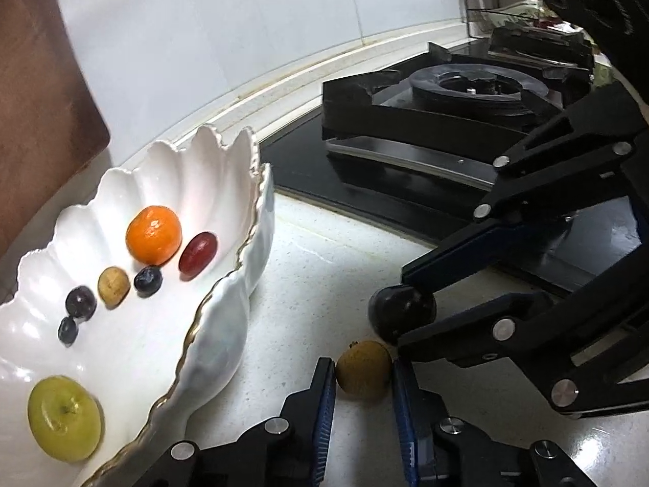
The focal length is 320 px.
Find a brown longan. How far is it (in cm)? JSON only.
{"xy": [363, 366], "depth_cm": 11.6}
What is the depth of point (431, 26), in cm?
50.4
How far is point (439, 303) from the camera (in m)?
0.148
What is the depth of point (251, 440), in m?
0.072
